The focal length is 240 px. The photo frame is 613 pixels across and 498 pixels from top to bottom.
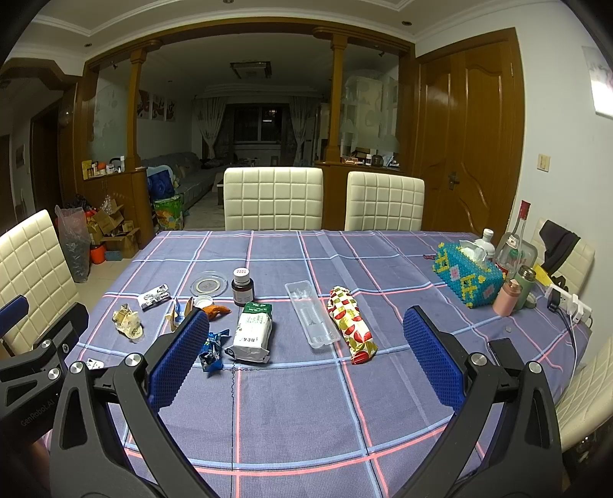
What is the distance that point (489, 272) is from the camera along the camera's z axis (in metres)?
0.440

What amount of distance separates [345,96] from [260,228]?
2161mm

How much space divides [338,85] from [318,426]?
2376mm

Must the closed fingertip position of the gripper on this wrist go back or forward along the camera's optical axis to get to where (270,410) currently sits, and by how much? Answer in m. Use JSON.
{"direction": "forward", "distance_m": 0.123}

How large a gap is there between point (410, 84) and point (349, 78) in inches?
29.10

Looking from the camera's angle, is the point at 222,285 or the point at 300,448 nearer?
the point at 300,448

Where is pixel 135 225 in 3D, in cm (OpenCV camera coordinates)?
(-180.6, -21.3, 203.7)

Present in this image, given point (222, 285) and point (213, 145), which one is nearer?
point (222, 285)

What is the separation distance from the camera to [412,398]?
0.267m

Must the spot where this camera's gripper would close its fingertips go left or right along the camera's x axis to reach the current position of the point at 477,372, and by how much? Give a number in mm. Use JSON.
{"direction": "right", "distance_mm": 59}

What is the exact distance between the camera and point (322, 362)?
0.335 metres

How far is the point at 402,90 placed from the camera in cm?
198.7

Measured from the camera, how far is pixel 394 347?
364 mm

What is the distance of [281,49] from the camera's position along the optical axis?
2501 mm

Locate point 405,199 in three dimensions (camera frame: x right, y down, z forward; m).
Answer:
(0.451, -0.209, 0.991)

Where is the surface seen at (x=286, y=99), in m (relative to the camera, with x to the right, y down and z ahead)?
(-0.458, -3.437, 4.784)

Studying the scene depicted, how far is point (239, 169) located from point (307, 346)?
0.722m

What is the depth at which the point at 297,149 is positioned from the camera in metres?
5.223

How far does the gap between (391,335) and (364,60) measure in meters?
3.327

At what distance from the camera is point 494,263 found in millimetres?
513

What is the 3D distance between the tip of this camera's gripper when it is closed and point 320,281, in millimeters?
421

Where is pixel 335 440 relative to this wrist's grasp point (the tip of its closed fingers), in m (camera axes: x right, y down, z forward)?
(0.036, 0.203, 0.086)

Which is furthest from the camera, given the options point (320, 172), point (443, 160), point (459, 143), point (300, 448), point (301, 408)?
point (443, 160)

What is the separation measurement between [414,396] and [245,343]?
0.263 meters

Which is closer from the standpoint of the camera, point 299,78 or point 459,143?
point 459,143

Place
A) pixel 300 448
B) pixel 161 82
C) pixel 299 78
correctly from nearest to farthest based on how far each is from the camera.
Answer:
pixel 300 448, pixel 161 82, pixel 299 78

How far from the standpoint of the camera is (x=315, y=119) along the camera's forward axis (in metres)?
5.002
